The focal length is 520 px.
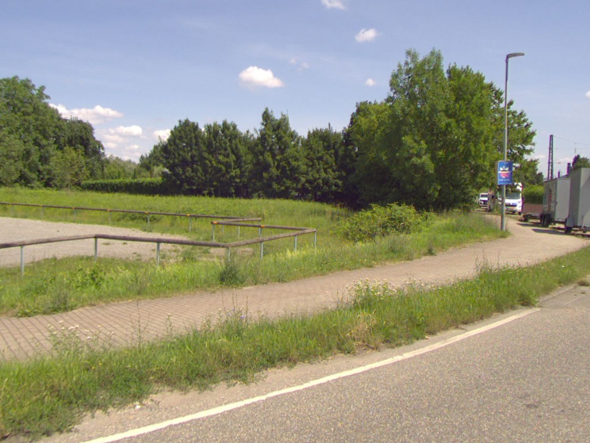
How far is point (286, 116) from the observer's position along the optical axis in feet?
185

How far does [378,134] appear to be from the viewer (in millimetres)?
31768

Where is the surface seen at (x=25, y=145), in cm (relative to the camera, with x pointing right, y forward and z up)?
(-4073, 7433, 1090)

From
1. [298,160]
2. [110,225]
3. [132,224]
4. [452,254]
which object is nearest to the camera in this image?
[452,254]

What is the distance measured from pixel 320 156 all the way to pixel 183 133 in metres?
20.5

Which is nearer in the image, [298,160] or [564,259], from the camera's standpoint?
[564,259]

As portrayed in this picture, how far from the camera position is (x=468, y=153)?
29493mm

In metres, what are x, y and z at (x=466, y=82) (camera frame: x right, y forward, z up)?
(9.75, 30.38, 7.65)

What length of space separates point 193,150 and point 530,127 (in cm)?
4157

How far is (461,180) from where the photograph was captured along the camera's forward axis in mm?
30159

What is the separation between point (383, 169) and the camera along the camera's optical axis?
36514mm

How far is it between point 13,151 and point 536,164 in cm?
6661

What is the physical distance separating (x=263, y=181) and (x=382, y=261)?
42796 millimetres

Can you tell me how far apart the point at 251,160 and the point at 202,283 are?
46.4 metres

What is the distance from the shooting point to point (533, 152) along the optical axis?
4204 centimetres

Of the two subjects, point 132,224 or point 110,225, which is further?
point 132,224

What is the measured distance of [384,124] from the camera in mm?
35841

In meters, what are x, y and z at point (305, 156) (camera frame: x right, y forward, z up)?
(1.06, 57.98, 7.04)

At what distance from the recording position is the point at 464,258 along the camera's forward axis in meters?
13.3

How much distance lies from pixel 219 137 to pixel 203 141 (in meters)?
1.98

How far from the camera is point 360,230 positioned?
25.8 meters

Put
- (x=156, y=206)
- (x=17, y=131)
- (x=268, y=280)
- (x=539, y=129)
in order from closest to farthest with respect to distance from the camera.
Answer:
1. (x=268, y=280)
2. (x=156, y=206)
3. (x=539, y=129)
4. (x=17, y=131)

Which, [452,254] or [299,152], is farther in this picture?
[299,152]
